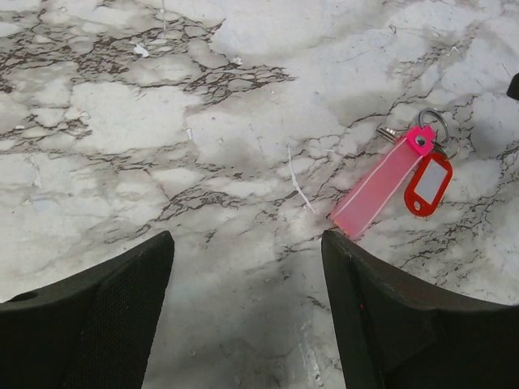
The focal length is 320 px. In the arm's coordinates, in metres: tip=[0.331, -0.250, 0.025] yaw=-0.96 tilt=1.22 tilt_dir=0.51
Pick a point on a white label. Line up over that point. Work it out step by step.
White label: pixel (435, 173)
Going straight down, the gripper lands at: (240, 243)
Offset right in the picture ≈ 0.128 m
Offset up in the picture ≈ 0.051 m
Picture right, in the arm's axes = (cos(yaw), sin(yaw)) = (cos(-0.96), sin(-0.96)) = (0.574, -0.819)
Picture up, in the arm's axes = (-sin(yaw), cos(yaw)) = (0.819, 0.574)
Move = offset right × picture right + offset up × picture up = 0.128 × (0.574, -0.819) + 0.051 × (0.819, 0.574) = (0.115, -0.076) m
New position = tip + move = (0.331, -0.250) + (0.115, -0.076) = (0.446, -0.326) m
Distance to move = √(0.115² + (-0.076)²) = 0.138 m
Lined up before the move (within 0.02 m)? 0.138 ≥ 0.02, so no
